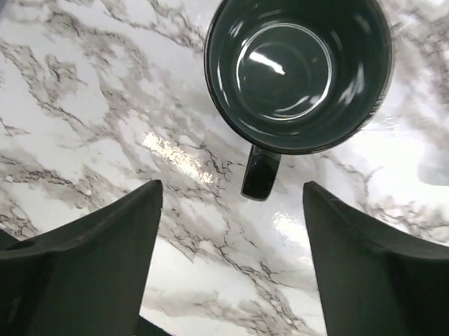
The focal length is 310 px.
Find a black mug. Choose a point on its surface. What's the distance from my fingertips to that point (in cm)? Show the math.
Where the fingertips would meet: pixel (231, 189), depth ≈ 14.9 cm
Black mug: pixel (298, 52), depth ≈ 22.2 cm
Ahead = object depth - fingertip depth = 22.2 - 14.9 = 7.3 cm
Right of the fingertips ≈ 4.5 cm
Down from the fingertips ≈ -8.9 cm
Straight-line distance = √(ahead² + right² + down²) = √(7.3² + 4.5² + (-8.9)²) = 12.4 cm
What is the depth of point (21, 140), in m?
0.247
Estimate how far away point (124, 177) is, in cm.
24.9
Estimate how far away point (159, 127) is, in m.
0.242
